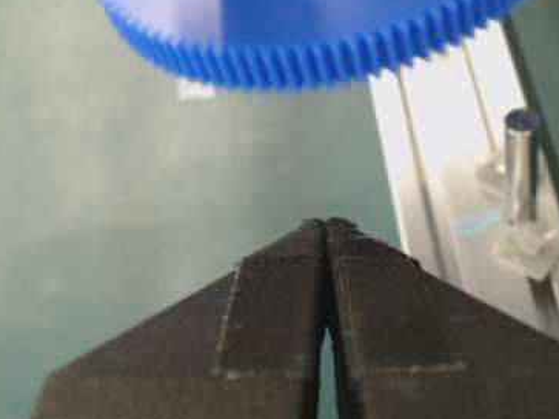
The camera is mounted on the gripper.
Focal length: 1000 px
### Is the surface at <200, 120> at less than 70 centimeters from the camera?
yes

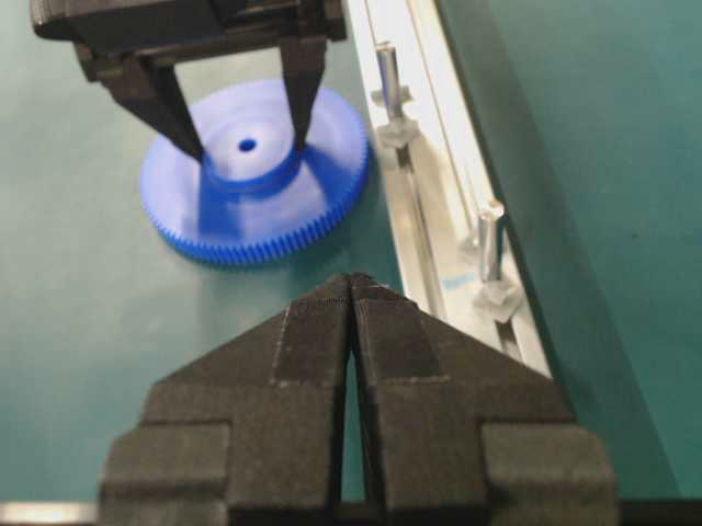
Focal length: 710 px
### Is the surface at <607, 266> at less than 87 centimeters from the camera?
yes

